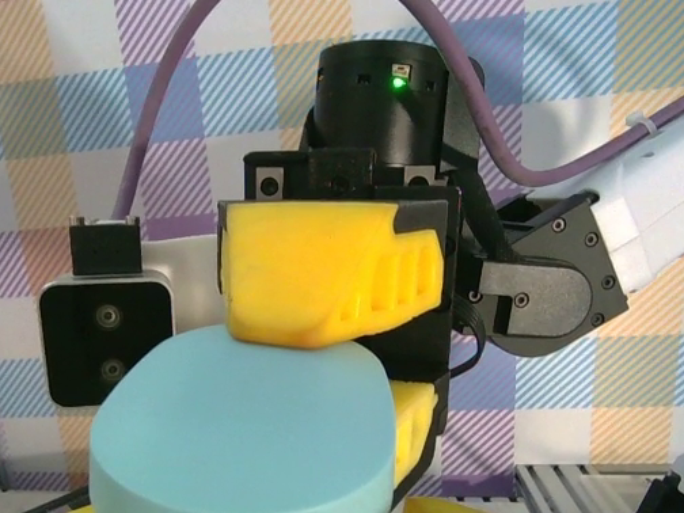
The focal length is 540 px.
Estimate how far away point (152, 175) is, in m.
0.648
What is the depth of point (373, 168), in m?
0.157
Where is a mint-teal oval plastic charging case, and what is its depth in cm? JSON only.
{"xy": [242, 458], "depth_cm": 6.0}
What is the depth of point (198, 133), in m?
0.627
